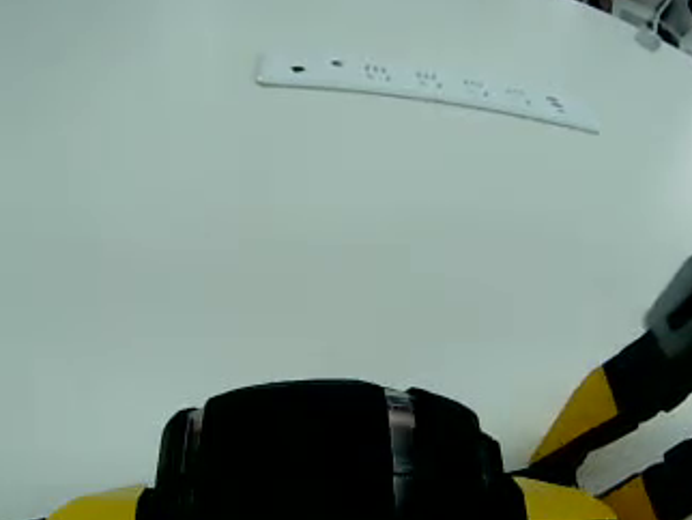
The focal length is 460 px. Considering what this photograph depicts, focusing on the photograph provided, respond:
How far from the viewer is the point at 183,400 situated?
15.8 cm

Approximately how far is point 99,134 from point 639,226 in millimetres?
372

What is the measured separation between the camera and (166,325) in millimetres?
177

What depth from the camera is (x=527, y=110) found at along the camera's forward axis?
0.350 m

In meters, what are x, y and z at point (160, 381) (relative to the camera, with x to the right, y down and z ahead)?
(-0.072, 0.047, 0.161)

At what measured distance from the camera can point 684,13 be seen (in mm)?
2312

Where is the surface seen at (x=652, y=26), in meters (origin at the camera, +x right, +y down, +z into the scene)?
(2.172, -1.670, 2.374)

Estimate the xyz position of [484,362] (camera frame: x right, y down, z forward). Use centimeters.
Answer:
(6.1, 4.5, 19.0)

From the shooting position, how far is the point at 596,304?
224mm

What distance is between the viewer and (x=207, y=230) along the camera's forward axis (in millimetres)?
212

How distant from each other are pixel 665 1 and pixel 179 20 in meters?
3.382

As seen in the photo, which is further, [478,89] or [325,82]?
[478,89]

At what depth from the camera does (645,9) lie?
226.9 cm

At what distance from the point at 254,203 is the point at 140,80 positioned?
0.160m

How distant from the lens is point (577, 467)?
0.488 feet

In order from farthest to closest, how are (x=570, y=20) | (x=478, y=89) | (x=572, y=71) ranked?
(x=570, y=20), (x=572, y=71), (x=478, y=89)

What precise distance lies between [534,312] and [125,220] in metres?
0.209

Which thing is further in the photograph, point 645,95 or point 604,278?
point 645,95

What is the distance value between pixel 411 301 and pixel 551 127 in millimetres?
238

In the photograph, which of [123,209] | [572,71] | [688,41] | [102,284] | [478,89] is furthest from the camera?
[688,41]

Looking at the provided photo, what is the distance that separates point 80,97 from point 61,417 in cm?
23.2

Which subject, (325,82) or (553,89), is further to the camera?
(553,89)

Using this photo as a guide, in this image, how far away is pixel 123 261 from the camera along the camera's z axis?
0.193 meters
